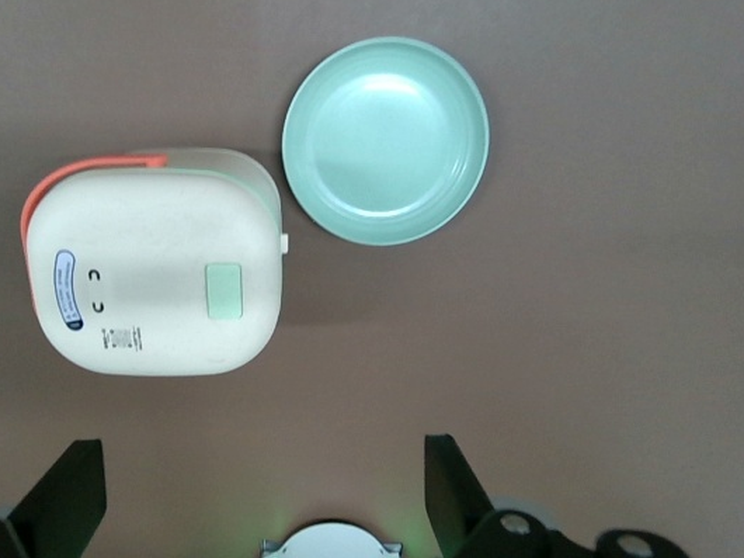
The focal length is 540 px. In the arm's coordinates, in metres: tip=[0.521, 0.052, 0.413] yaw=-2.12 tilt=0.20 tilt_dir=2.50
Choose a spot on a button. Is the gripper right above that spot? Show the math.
Button: at (225, 291)
Going straight down, the gripper lands at: (301, 165)
Gap right in the image ≈ -0.055 m
Gap up in the image ≈ -0.060 m
Image right, in the arm's axes = (cos(yaw), sin(yaw)) = (cos(-2.12), sin(-2.12)) = (-0.522, -0.853)
Image up, in the arm's axes = (-sin(yaw), cos(yaw)) = (0.853, -0.522)
Move = gap right · image right + gap up · image up = -0.055 · (-0.522, -0.853) + (-0.060) · (0.853, -0.522) = (-0.022, 0.078) m
Goal = tip + move = (0.521, 0.052) + (-0.022, 0.078) = (0.499, 0.130) m
Length of the move = √((-0.022)² + 0.078²) = 0.081 m
Lined up (within 0.02 m)? 0.081 ≥ 0.02, so no
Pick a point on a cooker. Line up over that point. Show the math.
Cooker: at (153, 260)
Going straight down, the gripper lands at: (301, 165)
Gap right in the image ≈ -0.104 m
Gap up in the image ≈ -0.035 m
Image right, in the arm's axes = (cos(yaw), sin(yaw)) = (cos(-2.12), sin(-2.12)) = (-0.522, -0.853)
Image up, in the arm's axes = (-sin(yaw), cos(yaw)) = (0.853, -0.522)
Move = gap right · image right + gap up · image up = -0.104 · (-0.522, -0.853) + (-0.035) · (0.853, -0.522) = (0.024, 0.107) m
Goal = tip + move = (0.521, 0.052) + (0.024, 0.107) = (0.545, 0.159) m
Length of the move = √(0.024² + 0.107²) = 0.110 m
Already lined up (within 0.02 m)? 0.110 ≥ 0.02, so no
